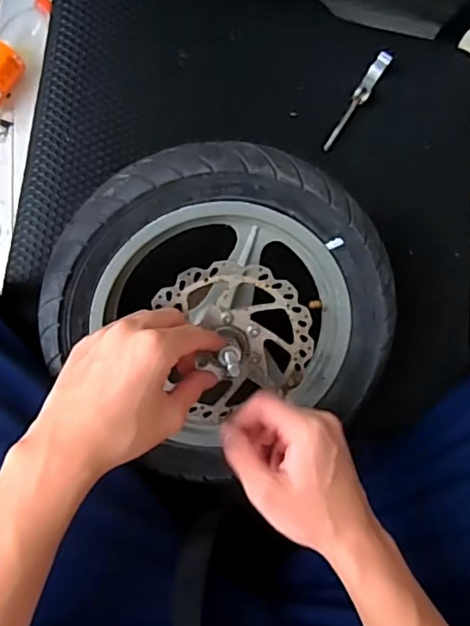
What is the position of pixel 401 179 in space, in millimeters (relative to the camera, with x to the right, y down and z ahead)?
(173, -141, 598)

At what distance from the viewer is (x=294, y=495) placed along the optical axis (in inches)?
14.82

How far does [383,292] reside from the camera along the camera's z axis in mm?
466

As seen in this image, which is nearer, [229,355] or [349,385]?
[229,355]

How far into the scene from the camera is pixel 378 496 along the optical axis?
1.761ft

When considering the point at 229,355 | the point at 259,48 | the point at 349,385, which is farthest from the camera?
the point at 259,48

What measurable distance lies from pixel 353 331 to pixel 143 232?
195mm

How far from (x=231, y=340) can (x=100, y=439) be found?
0.142 metres

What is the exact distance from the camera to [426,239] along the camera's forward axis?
588 mm

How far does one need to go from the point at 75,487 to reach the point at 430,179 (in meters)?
0.477

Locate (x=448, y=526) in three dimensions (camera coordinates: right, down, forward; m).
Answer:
(0.185, 0.187, 0.506)

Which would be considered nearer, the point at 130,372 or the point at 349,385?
the point at 130,372

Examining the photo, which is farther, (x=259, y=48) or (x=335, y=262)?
(x=259, y=48)

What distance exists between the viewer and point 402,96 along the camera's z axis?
0.603m

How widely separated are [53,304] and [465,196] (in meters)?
0.447

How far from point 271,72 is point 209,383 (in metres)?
0.344

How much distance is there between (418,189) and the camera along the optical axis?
599 millimetres

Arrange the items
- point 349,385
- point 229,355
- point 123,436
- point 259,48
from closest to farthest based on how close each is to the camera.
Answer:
point 123,436 < point 229,355 < point 349,385 < point 259,48

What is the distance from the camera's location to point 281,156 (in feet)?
1.389

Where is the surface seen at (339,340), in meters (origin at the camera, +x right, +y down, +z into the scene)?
(0.088, 0.023, 0.485)

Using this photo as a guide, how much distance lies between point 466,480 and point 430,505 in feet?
0.131

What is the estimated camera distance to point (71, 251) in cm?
42.0

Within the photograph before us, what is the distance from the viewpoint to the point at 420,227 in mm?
591
